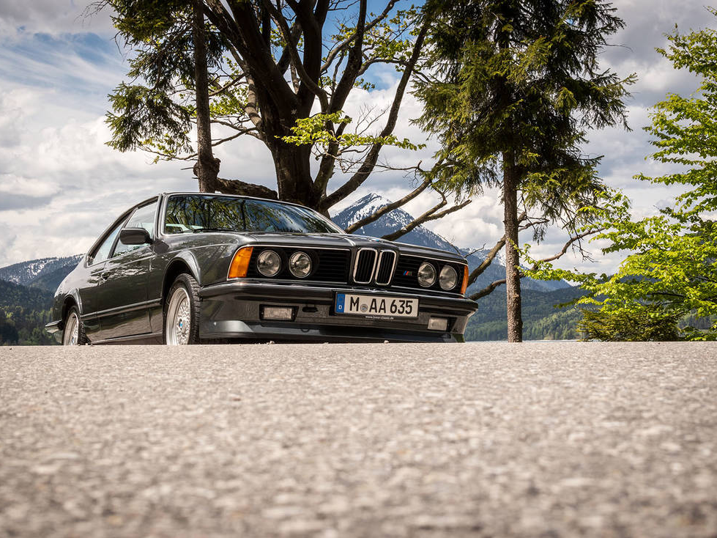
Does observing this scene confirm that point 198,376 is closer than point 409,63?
Yes

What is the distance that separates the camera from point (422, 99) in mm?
17029

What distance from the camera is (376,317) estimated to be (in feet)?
17.5

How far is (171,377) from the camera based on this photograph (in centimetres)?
297

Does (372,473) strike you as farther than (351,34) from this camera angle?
No

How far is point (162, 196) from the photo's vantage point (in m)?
6.38

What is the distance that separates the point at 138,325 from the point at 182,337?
2.79 feet

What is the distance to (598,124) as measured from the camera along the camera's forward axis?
1683 centimetres

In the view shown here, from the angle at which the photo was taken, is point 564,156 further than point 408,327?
Yes

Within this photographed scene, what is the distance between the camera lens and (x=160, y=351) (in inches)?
171

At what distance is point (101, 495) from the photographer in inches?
51.8

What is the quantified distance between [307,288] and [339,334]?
47cm

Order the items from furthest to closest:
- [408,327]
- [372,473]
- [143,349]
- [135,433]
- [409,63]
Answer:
1. [409,63]
2. [408,327]
3. [143,349]
4. [135,433]
5. [372,473]

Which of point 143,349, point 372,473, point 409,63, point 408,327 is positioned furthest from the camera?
point 409,63

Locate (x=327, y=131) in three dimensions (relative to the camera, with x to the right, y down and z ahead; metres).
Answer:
(-0.66, -2.85, 13.76)

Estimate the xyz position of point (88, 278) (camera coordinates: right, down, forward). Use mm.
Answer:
(-2915, 107, 7122)

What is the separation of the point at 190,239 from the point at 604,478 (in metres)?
4.64

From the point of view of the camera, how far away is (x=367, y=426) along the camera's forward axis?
6.31ft

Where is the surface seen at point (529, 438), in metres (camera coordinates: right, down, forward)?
(0.45, 0.45, 1.76)

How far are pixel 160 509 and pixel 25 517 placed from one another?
9.3 inches

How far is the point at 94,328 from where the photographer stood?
6878 millimetres

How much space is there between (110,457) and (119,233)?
4.74m

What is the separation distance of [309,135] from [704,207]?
7.82 m
